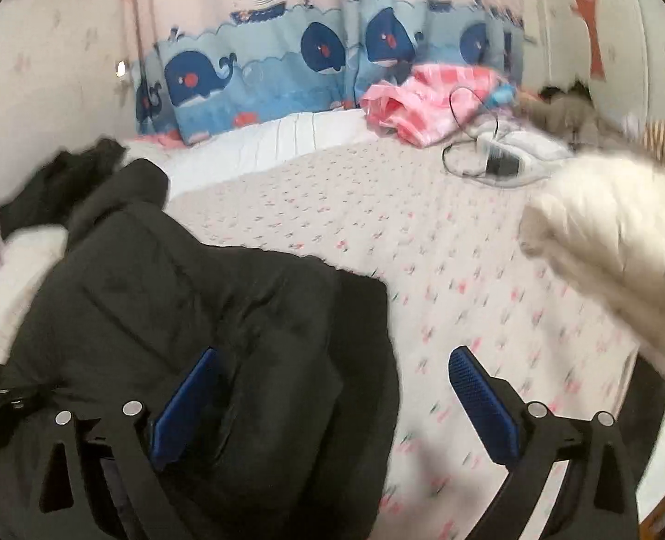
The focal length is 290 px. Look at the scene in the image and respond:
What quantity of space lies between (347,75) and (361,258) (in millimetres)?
945

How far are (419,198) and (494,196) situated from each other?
0.140 metres

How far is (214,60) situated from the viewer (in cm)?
84.0

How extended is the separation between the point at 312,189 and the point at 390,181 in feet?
0.474

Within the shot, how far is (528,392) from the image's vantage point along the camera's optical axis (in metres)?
0.183

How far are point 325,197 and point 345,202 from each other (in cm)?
4.2

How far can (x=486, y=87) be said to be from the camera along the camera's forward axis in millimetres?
728

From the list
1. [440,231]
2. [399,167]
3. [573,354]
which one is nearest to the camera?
[573,354]

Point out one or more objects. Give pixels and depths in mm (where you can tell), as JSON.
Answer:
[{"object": "bare sheet", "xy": [450, 264], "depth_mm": 312}, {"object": "white puffy coat", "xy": [620, 245]}, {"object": "charger", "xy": [500, 162], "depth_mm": 530}, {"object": "pink garment", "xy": [426, 102], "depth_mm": 716}]

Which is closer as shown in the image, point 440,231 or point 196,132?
point 440,231

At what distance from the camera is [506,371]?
0.202 m

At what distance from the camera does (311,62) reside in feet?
3.056

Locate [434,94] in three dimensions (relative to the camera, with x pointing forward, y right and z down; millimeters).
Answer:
(739, 323, -556)

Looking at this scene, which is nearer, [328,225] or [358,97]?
[328,225]

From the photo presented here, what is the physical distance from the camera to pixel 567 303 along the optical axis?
240mm

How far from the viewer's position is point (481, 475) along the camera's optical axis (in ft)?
0.464

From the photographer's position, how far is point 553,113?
0.539 m

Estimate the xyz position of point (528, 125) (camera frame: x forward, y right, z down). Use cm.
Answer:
(63.1, 59.3, -44.0)
